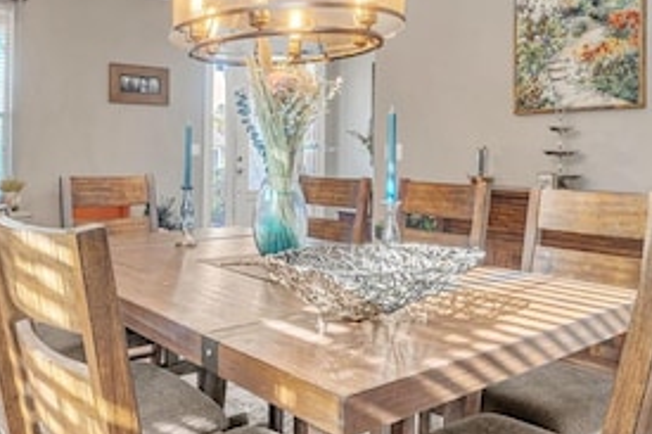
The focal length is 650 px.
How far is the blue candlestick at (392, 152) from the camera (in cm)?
170.5
